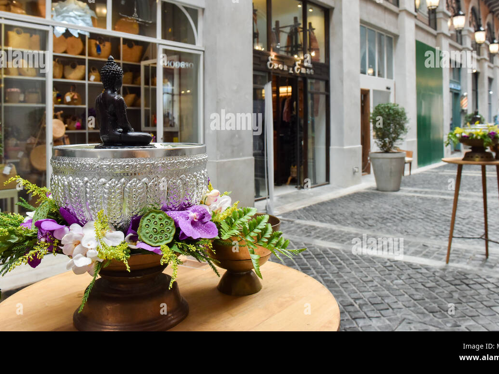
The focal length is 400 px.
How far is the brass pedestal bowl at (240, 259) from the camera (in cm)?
152.3
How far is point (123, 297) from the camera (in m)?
1.26
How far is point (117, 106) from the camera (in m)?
1.42
